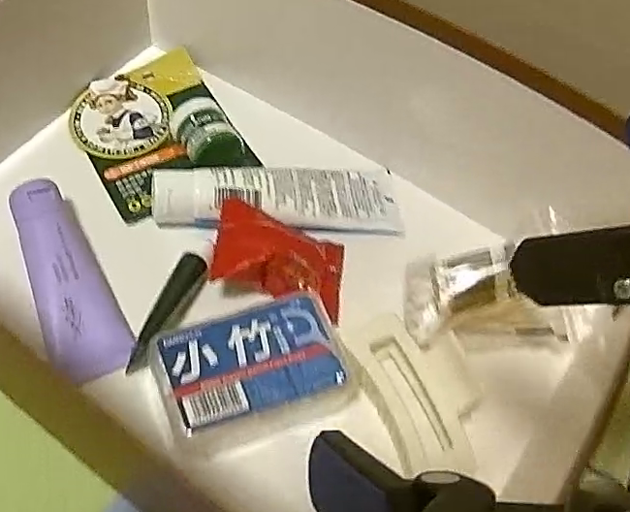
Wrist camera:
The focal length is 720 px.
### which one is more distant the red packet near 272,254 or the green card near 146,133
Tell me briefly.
It's the green card.

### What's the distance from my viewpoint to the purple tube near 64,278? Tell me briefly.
Estimated at 34.2 cm.

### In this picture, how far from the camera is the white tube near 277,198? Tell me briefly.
That's 38.6 cm.

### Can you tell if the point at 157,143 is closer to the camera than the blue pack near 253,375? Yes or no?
no

